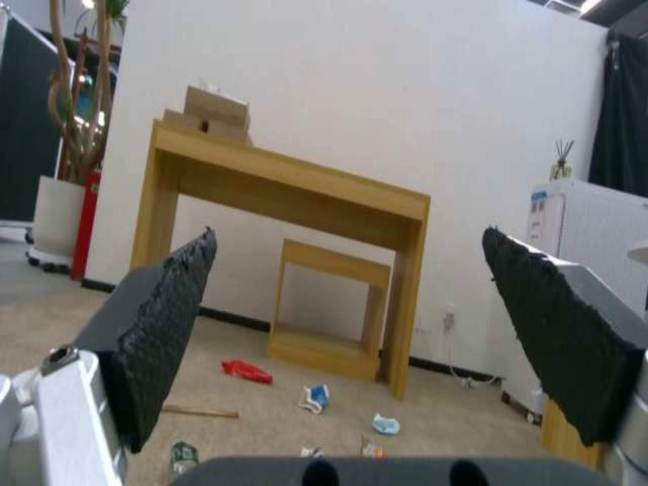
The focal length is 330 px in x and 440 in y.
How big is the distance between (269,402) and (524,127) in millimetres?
2256

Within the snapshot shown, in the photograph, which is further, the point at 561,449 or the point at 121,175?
the point at 121,175

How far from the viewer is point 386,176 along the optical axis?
2226mm

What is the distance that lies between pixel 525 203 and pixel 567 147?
1.469 ft

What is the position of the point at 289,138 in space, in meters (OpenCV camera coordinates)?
(-0.227, -0.526, 2.169)

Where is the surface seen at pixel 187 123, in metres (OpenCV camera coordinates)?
(-0.643, -0.429, 1.536)

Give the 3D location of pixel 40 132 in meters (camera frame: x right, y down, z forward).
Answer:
(-2.388, -0.705, 2.721)

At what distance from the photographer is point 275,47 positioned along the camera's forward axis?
216.0 cm

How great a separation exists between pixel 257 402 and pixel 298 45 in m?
1.74

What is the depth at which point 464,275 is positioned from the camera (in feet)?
7.45

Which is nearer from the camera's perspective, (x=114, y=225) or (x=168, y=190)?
(x=168, y=190)

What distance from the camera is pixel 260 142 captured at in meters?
2.15

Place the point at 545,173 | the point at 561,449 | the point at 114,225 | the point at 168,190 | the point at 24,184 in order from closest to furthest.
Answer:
the point at 561,449, the point at 168,190, the point at 114,225, the point at 545,173, the point at 24,184

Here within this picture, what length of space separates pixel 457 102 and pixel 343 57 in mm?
836

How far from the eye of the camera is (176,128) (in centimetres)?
151.4

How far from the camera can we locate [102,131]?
2300 mm

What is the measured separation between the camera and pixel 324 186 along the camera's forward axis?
1571 millimetres

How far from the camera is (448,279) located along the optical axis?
7.418 ft

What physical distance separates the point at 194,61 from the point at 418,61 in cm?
150.5

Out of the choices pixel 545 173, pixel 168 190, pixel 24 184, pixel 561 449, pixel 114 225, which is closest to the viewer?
pixel 561 449

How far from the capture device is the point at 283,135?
7.101 feet

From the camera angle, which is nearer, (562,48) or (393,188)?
(393,188)

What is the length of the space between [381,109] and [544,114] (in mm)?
1220
